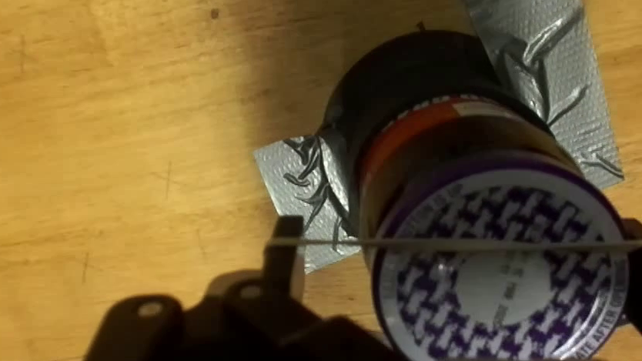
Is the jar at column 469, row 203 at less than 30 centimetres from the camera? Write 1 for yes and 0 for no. 1
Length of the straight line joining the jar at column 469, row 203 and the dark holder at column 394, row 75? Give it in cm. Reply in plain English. The Euclidean distance from the jar at column 469, row 203 to the dark holder at column 394, row 75 measures 10.8 centimetres.
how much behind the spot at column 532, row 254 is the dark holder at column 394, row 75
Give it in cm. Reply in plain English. Subtracting the depth of the spot at column 532, row 254 from that of the dark holder at column 394, row 75 gives 9.4 centimetres.
